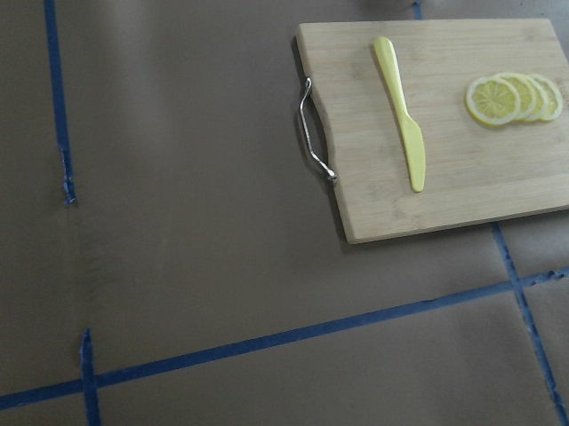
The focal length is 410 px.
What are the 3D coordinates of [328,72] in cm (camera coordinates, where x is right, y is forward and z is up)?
(4.5, 42.6, 14.8)

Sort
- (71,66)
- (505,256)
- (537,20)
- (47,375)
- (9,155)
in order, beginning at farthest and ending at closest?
1. (537,20)
2. (505,256)
3. (71,66)
4. (9,155)
5. (47,375)

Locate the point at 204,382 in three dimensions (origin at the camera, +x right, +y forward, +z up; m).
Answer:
(-0.066, 0.337, -0.136)

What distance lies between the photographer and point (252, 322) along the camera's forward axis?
356 millimetres

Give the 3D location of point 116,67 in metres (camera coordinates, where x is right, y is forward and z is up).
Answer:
(-0.162, 0.397, 0.143)

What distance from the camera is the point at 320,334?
36.5 centimetres

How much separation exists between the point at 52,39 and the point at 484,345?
19.81 inches

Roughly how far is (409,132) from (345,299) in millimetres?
181

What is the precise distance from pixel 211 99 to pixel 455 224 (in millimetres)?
270

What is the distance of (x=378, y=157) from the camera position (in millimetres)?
408

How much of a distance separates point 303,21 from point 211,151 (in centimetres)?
18.8

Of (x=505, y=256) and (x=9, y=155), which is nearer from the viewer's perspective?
(x=9, y=155)

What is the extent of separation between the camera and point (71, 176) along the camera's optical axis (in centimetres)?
36.1

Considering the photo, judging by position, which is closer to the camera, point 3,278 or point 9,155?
point 3,278

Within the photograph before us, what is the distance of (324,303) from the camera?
1.223 ft

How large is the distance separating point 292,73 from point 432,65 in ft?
0.51

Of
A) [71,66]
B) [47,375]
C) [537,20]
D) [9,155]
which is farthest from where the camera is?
[537,20]

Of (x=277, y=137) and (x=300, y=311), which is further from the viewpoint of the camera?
(x=277, y=137)

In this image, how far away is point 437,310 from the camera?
39.1 cm

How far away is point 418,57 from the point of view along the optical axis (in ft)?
1.49

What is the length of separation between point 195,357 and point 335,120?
25.6 centimetres

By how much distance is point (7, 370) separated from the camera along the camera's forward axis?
1.025 ft

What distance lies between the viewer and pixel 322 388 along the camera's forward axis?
0.35 meters
